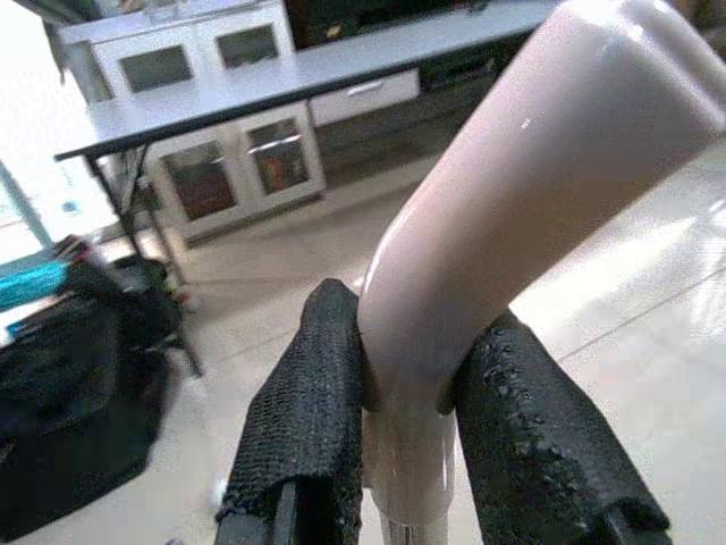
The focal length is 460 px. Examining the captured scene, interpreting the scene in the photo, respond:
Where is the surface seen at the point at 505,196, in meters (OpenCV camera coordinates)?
(0.018, -0.009, 0.060)

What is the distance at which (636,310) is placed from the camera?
114.7 cm

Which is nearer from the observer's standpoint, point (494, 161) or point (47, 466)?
point (494, 161)

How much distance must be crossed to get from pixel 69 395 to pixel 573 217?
3.669 feet

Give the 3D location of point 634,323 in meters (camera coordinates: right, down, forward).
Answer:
(0.648, 0.142, 1.112)

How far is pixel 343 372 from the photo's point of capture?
0.211ft

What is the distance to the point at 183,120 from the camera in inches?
38.17

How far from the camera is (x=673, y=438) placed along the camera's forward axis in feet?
2.839

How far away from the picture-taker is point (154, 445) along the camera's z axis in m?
1.058

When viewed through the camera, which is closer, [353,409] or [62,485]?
[353,409]

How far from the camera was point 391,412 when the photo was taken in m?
0.081

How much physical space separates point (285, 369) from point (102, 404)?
1.024 metres

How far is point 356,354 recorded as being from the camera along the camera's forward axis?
0.233 feet

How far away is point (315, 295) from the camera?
0.088m

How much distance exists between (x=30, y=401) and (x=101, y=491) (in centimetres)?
24.2

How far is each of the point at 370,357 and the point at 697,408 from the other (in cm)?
109.0

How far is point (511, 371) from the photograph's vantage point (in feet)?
0.213

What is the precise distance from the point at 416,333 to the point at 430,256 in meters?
0.013

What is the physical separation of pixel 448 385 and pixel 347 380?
0.071ft

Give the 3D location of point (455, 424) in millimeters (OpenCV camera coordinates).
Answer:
(17, 31, 90)

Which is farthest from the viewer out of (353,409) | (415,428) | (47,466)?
(47,466)

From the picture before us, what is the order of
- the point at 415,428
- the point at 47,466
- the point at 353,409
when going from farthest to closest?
1. the point at 47,466
2. the point at 415,428
3. the point at 353,409

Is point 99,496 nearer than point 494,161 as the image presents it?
No
